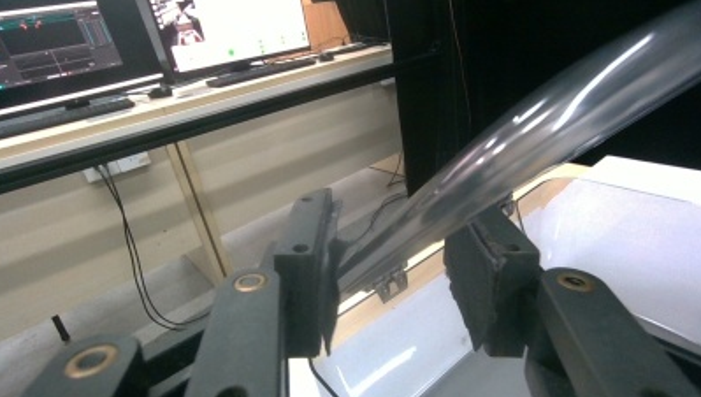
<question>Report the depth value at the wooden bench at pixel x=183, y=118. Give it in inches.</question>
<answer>Looking through the camera, the wooden bench at pixel x=183, y=118 is about 35.0 in away.</answer>
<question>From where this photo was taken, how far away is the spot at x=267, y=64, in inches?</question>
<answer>Looking through the camera, the spot at x=267, y=64 is about 63.0 in away.</answer>
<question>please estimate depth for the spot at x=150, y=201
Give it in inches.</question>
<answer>The depth of the spot at x=150, y=201 is 47.1 in.</answer>
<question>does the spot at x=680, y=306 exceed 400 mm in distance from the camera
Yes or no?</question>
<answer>No</answer>
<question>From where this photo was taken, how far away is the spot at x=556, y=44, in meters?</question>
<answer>The camera is separated from the spot at x=556, y=44 by 1.140 m.</answer>
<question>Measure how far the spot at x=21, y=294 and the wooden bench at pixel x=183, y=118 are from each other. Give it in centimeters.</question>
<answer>Going straight from the spot at x=21, y=294 to the wooden bench at pixel x=183, y=118 covers 70.9 cm.</answer>
